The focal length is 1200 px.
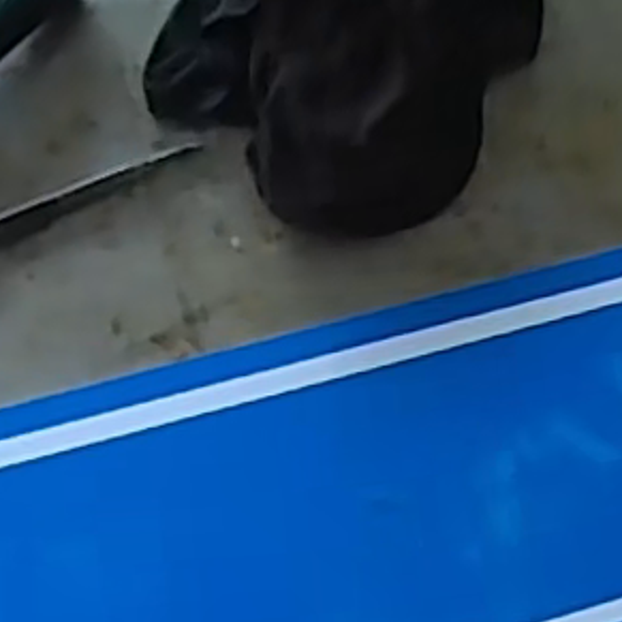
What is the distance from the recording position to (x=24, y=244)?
608mm

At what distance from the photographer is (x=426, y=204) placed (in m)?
0.61

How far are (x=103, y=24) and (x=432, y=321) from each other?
228 millimetres

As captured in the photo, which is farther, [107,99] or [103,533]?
[103,533]

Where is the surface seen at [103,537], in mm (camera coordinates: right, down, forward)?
(-147, 161, 844)

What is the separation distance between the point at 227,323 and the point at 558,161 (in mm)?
197

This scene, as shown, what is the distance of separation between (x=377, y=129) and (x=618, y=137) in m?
0.15

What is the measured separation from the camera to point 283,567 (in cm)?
87.0

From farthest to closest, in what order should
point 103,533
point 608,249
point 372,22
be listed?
1. point 103,533
2. point 608,249
3. point 372,22

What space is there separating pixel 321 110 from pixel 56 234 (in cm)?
14.8

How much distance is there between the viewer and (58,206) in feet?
2.02

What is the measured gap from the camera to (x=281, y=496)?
0.87 meters

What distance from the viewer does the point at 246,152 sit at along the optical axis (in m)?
0.62

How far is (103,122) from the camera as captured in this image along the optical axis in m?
0.62

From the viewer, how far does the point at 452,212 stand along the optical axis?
2.067 ft

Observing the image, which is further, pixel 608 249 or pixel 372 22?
pixel 608 249

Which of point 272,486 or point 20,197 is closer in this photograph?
point 20,197

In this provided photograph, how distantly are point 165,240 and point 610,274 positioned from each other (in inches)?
9.20

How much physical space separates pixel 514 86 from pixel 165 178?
191 millimetres

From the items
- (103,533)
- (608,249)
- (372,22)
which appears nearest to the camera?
(372,22)

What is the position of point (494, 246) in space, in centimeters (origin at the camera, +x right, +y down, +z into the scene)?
(9.6, -3.3, 62.8)

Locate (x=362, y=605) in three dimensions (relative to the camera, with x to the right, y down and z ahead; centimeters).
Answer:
(3.8, 21.7, 86.8)

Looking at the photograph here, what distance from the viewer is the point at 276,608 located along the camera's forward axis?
2.848 ft
